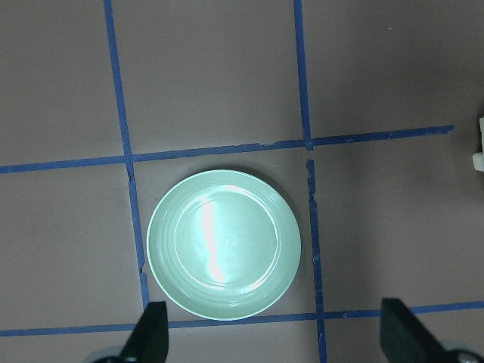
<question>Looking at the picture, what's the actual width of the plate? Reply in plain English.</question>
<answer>Just about 8.1 inches.</answer>
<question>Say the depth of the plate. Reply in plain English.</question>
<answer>Close to 18.8 inches.</answer>
